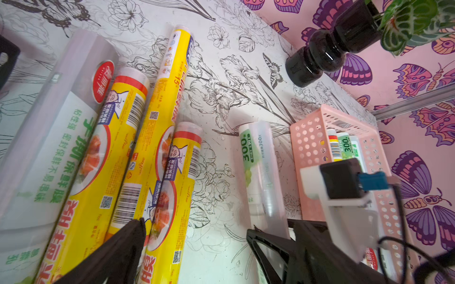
(1) Can you tell how far the shallow pink perforated plastic basket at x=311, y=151 is from the camera?
A. 316 millimetres
B. 467 millimetres
Solution: A.
(2) Am I to the right of the shallow pink perforated plastic basket, meaning I should slide left?
A. Yes
B. No
Solution: B.
